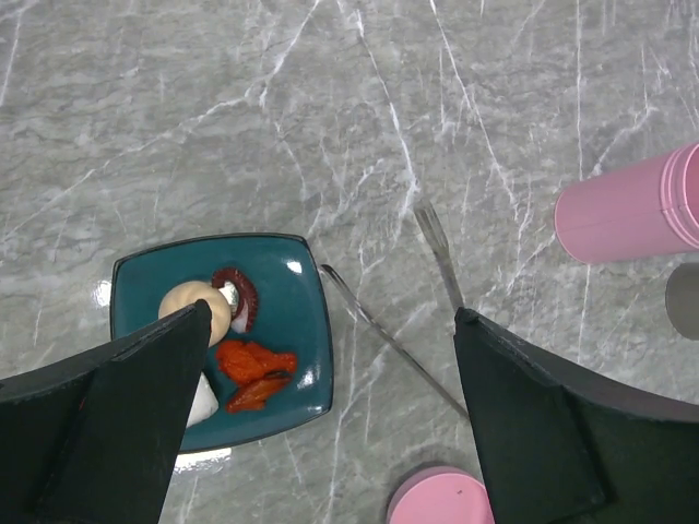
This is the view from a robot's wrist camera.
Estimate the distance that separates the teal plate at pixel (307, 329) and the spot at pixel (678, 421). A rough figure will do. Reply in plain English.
My estimate is 15 inches.
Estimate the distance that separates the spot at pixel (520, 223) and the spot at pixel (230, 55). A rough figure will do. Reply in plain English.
My estimate is 15 inches.
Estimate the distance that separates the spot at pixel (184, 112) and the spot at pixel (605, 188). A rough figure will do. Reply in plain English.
My estimate is 17 inches.
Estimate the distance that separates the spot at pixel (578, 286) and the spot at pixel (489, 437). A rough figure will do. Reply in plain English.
My estimate is 19 inches.
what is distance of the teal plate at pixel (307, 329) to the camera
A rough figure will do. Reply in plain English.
It's about 16 inches away.
